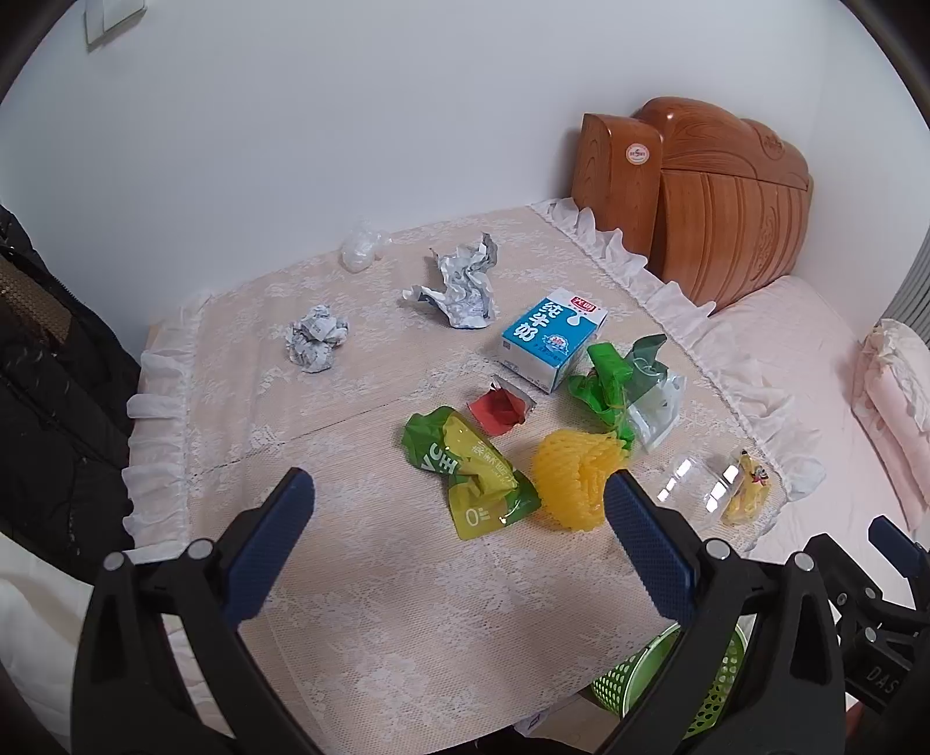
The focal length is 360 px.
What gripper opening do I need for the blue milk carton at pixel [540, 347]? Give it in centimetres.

6.7 cm.

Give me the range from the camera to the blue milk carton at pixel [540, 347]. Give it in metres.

0.314 m.

